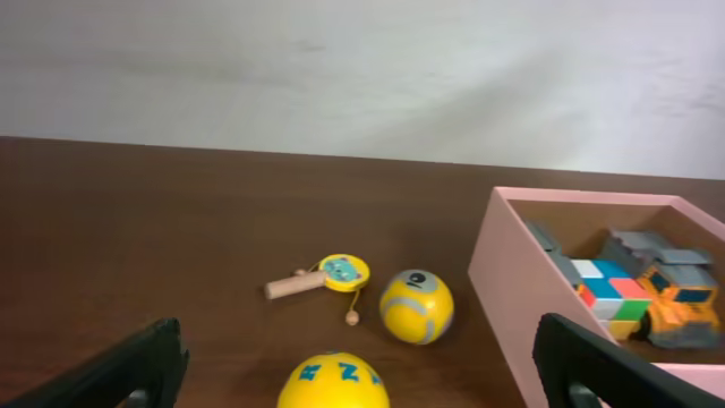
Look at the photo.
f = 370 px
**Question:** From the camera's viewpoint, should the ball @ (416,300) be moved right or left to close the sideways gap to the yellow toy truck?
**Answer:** right

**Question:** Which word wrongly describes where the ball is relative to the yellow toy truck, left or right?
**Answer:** right

